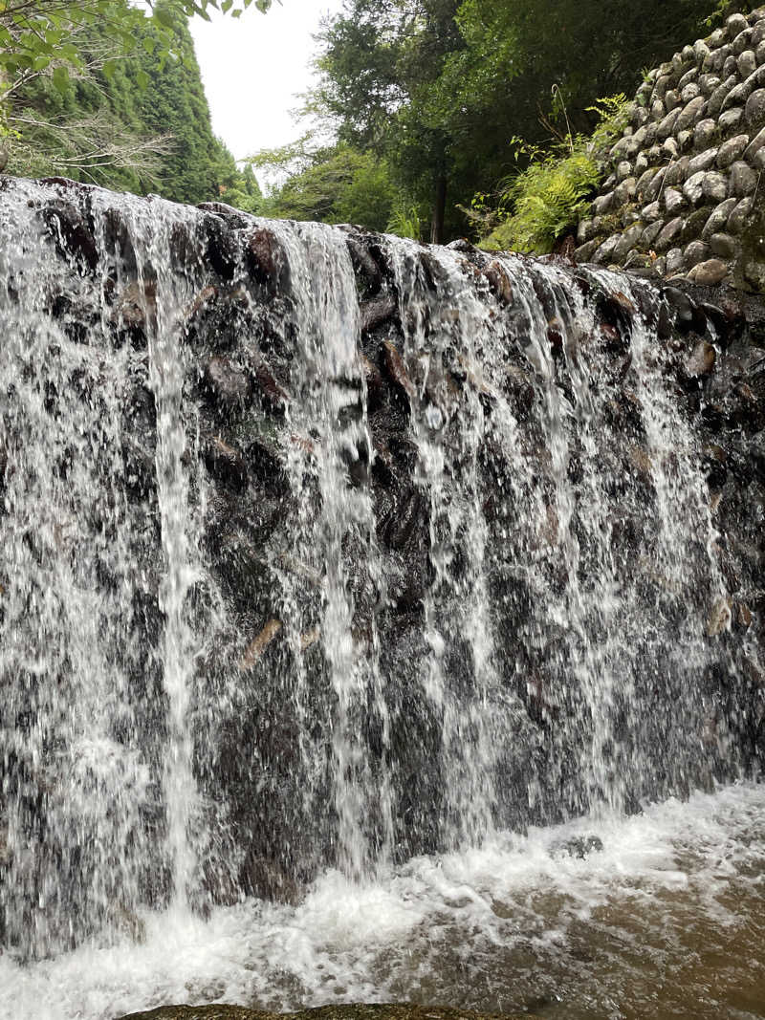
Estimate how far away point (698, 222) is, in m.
5.039
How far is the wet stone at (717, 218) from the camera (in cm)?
482.4
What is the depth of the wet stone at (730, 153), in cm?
493.8
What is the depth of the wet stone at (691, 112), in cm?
550.8
